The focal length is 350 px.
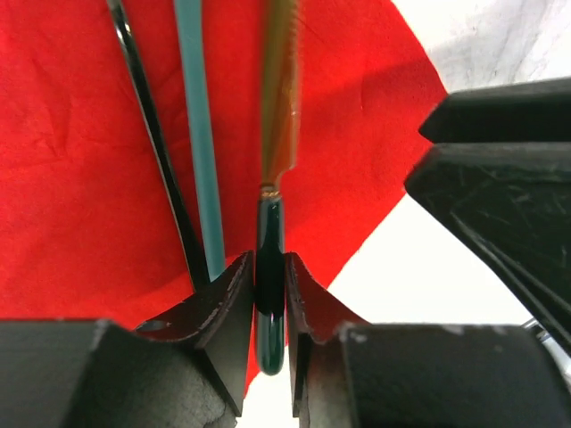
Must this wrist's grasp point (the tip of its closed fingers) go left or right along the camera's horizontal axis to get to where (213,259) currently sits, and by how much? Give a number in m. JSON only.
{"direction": "left", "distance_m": 0.025}

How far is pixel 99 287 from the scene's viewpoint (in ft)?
0.447

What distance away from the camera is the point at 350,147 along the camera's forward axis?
0.522 feet

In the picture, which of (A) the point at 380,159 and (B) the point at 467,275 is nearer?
(A) the point at 380,159

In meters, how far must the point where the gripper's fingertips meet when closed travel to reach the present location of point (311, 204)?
0.034

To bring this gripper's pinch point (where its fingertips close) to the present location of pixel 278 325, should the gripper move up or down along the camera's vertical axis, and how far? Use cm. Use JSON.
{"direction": "down", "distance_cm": 2.7}

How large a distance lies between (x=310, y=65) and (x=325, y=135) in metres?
0.029

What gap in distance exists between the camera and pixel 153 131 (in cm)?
11.5

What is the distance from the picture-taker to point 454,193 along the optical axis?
0.076 metres

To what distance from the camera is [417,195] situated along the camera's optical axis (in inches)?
3.21

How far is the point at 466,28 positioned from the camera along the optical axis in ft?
0.517

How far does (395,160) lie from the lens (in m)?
0.176

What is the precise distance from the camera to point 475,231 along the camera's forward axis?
0.079 metres

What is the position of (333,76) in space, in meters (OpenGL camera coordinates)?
(0.019, 0.056, -0.137)

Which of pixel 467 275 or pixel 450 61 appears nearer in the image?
pixel 450 61

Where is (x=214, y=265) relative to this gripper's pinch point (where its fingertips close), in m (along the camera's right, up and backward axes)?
(-0.025, -0.003, -0.002)

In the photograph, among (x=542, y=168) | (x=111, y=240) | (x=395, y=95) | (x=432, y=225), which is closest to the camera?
(x=542, y=168)

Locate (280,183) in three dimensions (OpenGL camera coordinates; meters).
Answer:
(-0.001, 0.015, -0.151)

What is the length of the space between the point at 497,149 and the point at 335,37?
82mm

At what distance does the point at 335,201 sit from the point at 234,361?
101mm

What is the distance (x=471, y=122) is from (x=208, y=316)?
0.088 meters

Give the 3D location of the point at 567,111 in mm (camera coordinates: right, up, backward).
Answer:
(71, 26, -86)

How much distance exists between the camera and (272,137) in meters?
0.134

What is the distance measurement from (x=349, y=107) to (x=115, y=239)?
0.351ft

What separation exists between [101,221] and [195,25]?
0.073m

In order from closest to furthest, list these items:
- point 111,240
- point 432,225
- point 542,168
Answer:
point 542,168
point 111,240
point 432,225

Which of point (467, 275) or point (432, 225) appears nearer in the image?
point (432, 225)
